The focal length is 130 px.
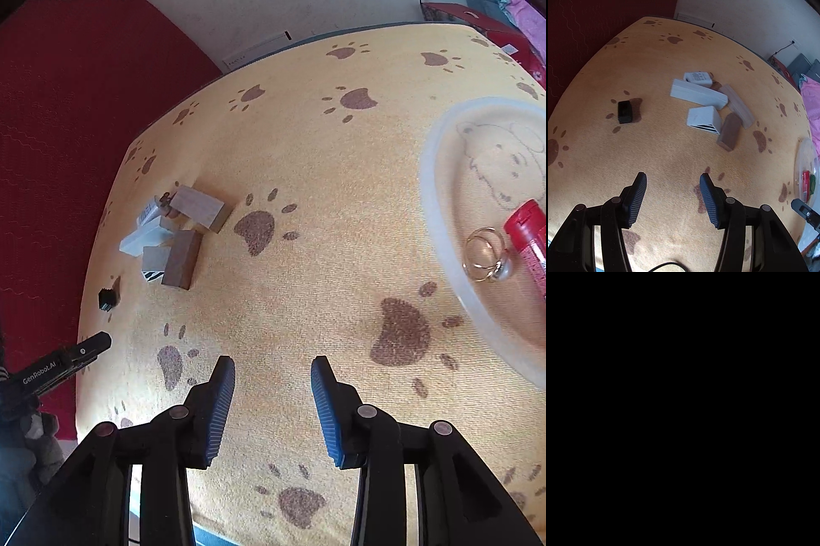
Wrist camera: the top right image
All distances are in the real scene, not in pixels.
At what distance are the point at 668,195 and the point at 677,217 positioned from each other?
1.37 inches

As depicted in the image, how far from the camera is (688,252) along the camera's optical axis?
0.445ft

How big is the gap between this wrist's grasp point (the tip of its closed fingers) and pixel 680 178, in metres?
0.045

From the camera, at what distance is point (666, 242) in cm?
13.5

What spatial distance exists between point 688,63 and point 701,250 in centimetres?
34.8

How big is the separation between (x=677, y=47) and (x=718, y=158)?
0.262 m

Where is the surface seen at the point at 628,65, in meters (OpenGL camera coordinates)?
(-0.105, 0.140, -0.207)

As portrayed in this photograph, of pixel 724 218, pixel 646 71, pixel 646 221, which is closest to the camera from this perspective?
pixel 724 218

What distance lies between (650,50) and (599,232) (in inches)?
13.81

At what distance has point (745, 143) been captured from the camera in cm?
21.6

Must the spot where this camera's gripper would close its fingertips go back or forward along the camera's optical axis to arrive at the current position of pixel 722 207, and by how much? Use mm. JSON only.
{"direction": "back", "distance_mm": 57}

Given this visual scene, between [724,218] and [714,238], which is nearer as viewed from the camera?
[724,218]

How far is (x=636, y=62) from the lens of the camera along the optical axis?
0.214 m

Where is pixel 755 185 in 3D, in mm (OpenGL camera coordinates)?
(132, -87, -197)

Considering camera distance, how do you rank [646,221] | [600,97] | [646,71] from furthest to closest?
[646,71] → [600,97] → [646,221]

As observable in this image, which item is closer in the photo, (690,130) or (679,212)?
(679,212)

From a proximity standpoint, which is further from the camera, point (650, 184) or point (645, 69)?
point (645, 69)

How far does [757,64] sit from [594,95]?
0.463 meters

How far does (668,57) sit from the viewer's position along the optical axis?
236 mm

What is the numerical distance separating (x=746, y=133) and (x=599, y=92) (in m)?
0.273

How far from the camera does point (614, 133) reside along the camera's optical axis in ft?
0.539

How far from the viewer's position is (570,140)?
141mm

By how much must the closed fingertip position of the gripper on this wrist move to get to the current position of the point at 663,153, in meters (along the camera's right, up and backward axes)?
(-0.016, 0.017, -0.046)

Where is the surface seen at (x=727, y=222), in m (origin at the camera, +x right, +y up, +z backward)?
(0.027, -0.050, -0.061)

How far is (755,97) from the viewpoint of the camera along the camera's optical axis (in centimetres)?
26.6

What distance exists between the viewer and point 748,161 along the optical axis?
20.6cm

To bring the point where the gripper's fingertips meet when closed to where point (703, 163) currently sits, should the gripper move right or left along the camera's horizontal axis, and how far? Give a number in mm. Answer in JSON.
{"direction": "right", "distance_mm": 41}
